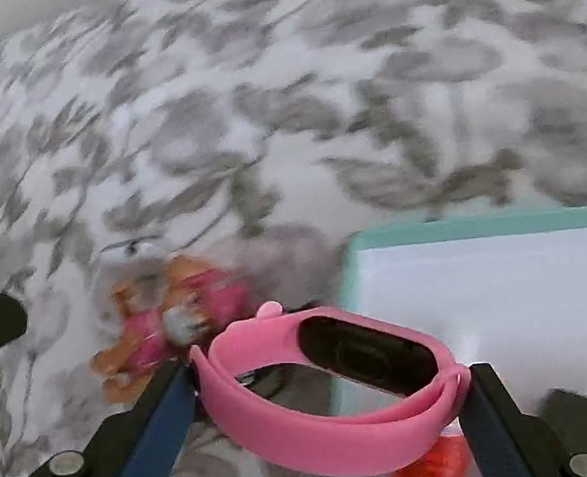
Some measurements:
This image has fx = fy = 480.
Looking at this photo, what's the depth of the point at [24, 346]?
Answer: 0.263 m.
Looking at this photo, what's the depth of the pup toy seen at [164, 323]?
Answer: 0.194 m.
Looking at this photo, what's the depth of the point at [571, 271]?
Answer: 0.179 m.
